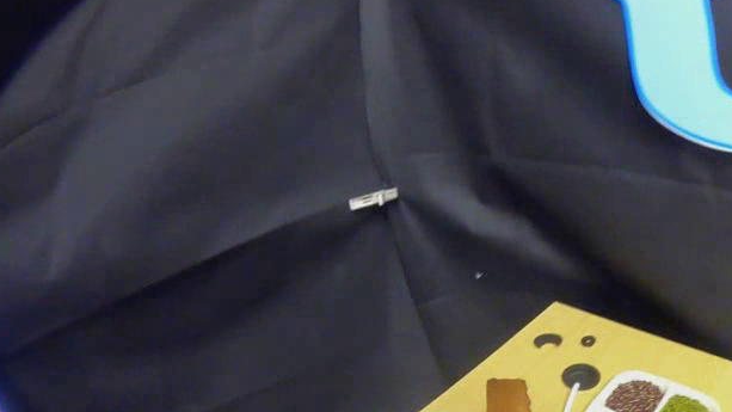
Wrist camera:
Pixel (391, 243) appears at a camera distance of 82.3 cm.
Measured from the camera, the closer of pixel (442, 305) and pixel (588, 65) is pixel (588, 65).
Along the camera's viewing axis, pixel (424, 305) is 85.8 cm out.
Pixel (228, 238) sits 64.2 cm from the camera.
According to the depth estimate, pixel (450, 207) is 76.1 cm from the camera.
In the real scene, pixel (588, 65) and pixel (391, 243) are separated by 54.2 cm, point to point.
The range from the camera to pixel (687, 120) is 36.4 cm.
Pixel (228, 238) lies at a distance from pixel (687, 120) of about 69.9 cm.
